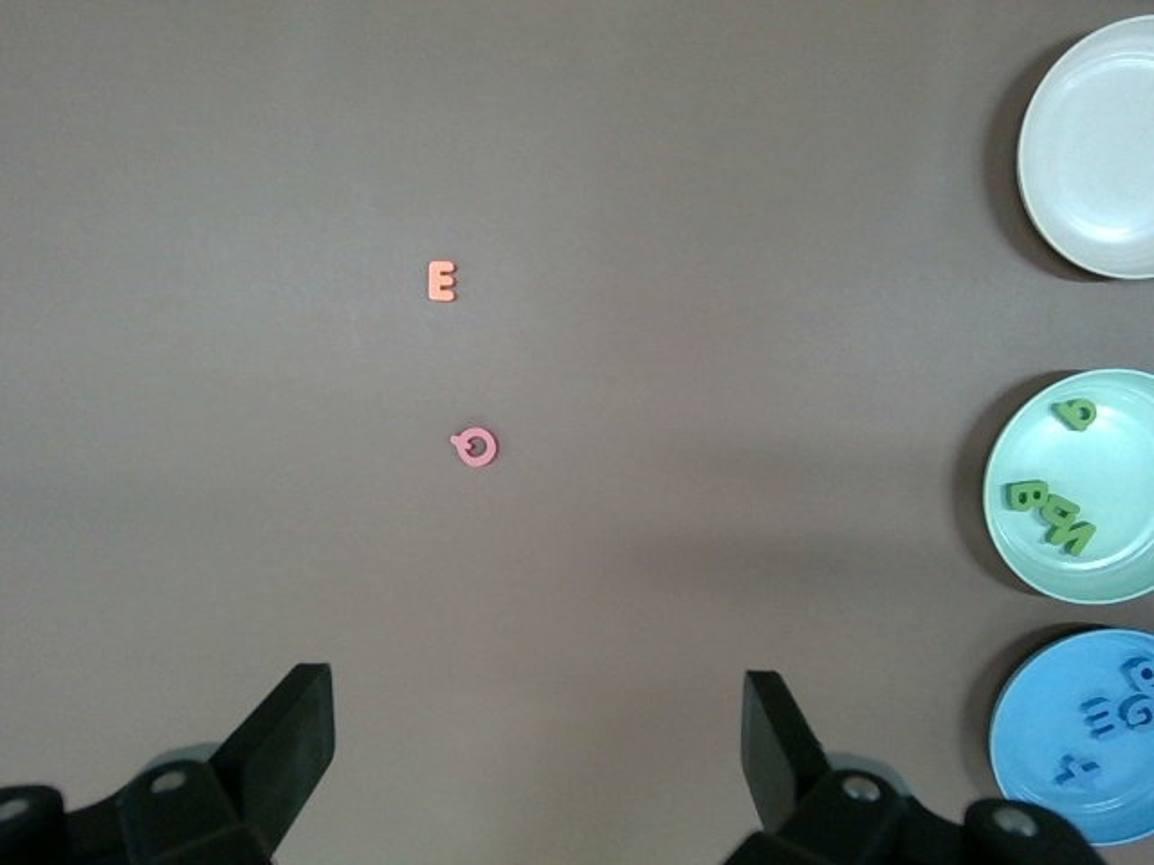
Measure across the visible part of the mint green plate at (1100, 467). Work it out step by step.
True size: about 18.9 cm
Edge pixels: (1068, 377), (1068, 600)
Apparent size = 600 - 377 = 223 px
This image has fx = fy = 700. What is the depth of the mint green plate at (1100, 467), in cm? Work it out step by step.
Depth = focal length * true size / apparent size = 700 * 18.9 / 223 = 59.3 cm
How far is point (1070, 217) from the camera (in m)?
0.564
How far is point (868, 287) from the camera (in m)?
0.578
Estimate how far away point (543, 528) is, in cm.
60.1
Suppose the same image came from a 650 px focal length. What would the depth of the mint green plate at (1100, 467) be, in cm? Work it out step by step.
Depth = focal length * true size / apparent size = 650 * 18.9 / 223 = 55.1 cm
